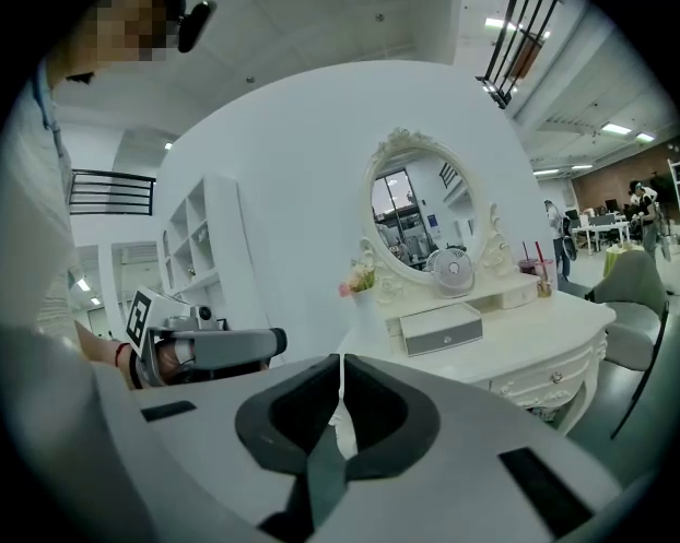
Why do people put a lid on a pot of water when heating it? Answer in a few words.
To make it boil faster
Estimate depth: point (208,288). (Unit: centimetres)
124.2 centimetres
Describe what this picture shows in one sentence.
A gripper is held in front of an ornate white dressing table with an oval mirror, while a person stands on the left and an open office-like space is visible in the background.
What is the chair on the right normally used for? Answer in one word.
Sitting
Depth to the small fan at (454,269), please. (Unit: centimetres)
54.7 centimetres
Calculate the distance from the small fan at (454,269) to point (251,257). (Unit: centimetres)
111.3 centimetres
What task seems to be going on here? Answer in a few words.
Using hand-held grippers near a dressing table
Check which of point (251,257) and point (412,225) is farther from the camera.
point (251,257)
